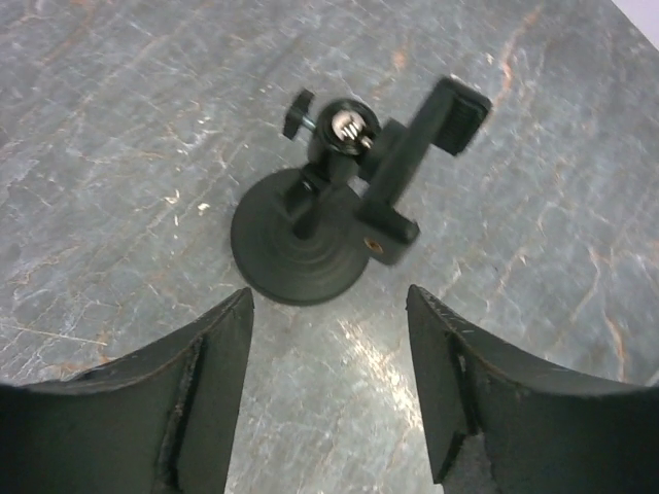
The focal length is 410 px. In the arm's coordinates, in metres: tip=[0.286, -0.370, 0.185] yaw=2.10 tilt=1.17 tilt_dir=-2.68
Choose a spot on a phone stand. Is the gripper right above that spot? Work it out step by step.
Phone stand: pixel (310, 242)
Spot straight below the gripper: (300, 334)
Gap right in the picture ≈ 0.004 m
Gap up in the picture ≈ 0.067 m
Picture right, in the arm's axes = (cos(yaw), sin(yaw)) = (cos(2.10), sin(2.10)) = (-0.505, 0.863)
Picture up, in the arm's axes = (-sin(yaw), cos(yaw)) = (-0.863, -0.505)
Move = gap right × picture right + gap up × picture up = 0.004 × (-0.505, 0.863) + 0.067 × (-0.863, -0.505) = (-0.060, -0.030) m
Target = tip + move = (0.286, -0.370) + (-0.060, -0.030) = (0.226, -0.400) m
Distance to move = √((-0.060)² + (-0.030)²) = 0.067 m
Lined up (within 0.02 m)? 0.067 ≥ 0.02, so no
